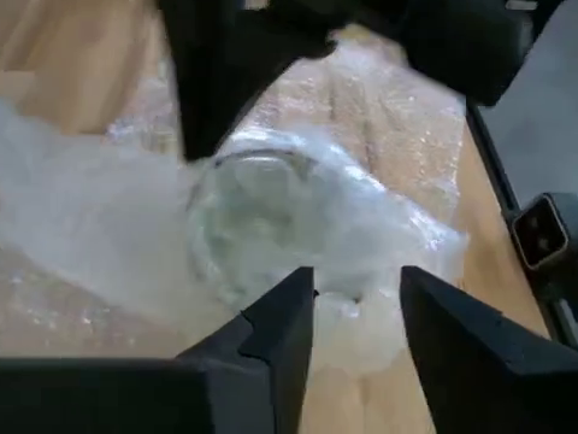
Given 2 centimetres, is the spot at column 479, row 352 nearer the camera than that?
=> no
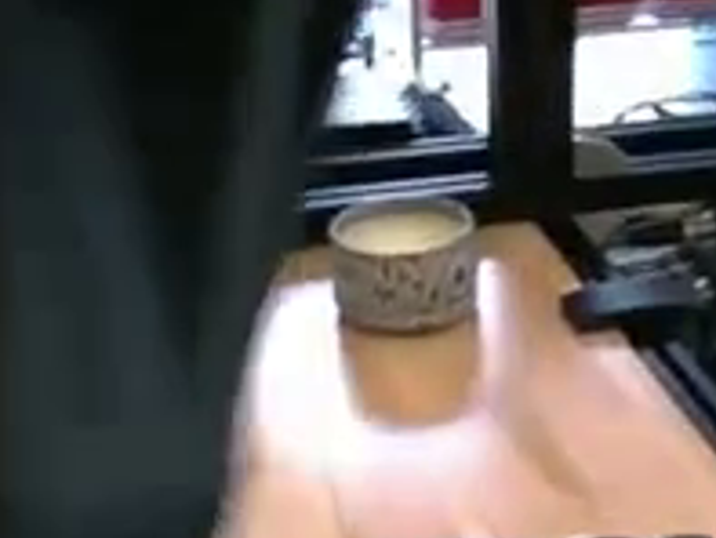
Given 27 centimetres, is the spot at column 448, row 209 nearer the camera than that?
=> no
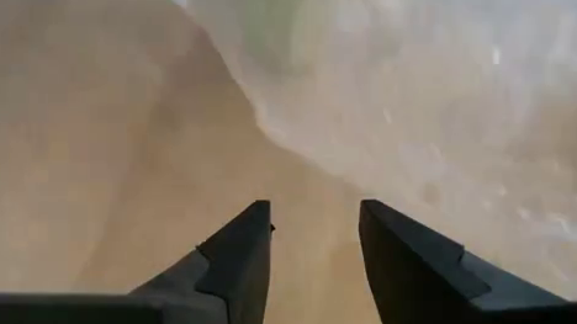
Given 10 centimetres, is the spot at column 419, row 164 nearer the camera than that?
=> no
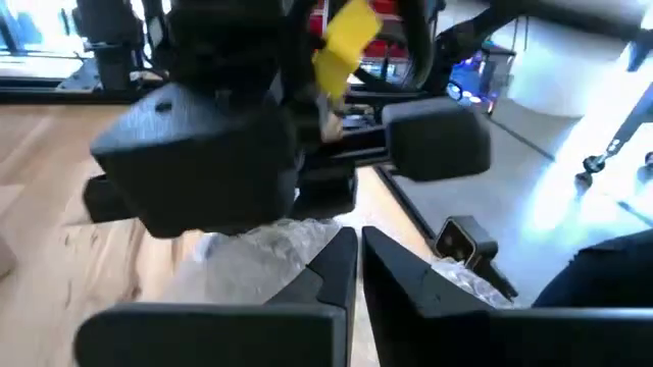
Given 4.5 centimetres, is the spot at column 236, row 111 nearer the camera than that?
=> no
